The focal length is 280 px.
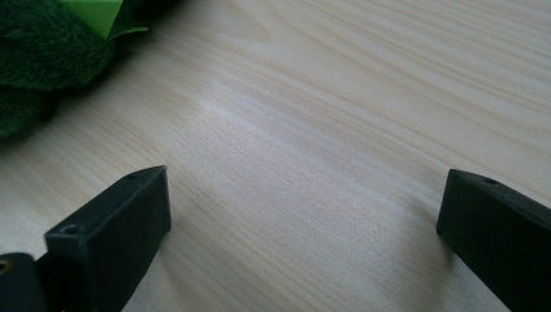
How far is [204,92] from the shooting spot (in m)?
0.12

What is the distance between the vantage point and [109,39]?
0.392 feet

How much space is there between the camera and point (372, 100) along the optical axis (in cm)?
12.2

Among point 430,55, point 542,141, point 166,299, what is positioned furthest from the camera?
point 430,55

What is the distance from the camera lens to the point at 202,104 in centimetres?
12.2

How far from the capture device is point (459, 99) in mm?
123

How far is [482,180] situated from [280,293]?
66mm

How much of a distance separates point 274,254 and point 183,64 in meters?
0.10

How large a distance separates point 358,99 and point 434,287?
3.00 inches

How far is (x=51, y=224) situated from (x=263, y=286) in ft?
0.25

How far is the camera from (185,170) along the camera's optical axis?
4.25 inches

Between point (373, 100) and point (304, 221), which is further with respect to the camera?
point (373, 100)

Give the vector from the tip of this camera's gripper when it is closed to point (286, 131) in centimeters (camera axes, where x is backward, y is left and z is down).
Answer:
(-0.3, 0.4, -1.6)

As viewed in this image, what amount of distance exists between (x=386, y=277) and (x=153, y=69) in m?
0.13

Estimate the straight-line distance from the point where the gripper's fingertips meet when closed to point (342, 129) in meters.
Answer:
0.03

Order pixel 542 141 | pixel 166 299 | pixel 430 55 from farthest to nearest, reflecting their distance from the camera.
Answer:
pixel 430 55, pixel 542 141, pixel 166 299

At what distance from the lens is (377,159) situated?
0.359 feet

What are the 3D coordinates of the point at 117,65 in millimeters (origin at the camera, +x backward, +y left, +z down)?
(-133, 75, -43)

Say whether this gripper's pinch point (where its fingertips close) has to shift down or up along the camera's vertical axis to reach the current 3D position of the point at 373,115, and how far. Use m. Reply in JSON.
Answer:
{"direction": "up", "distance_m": 0.024}

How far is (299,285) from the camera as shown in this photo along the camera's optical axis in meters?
0.09

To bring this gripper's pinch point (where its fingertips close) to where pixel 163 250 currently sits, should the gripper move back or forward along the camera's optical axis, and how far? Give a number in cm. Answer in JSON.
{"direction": "back", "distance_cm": 1.7}

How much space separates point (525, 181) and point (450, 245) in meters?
0.04

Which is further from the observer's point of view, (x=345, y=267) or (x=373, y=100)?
(x=373, y=100)

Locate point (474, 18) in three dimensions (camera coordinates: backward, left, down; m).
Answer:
(-0.147, -0.105, -0.072)

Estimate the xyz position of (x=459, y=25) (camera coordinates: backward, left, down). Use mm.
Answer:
(-145, -95, -67)

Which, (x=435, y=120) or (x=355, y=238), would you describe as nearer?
(x=355, y=238)

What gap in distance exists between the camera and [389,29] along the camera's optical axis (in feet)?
0.47
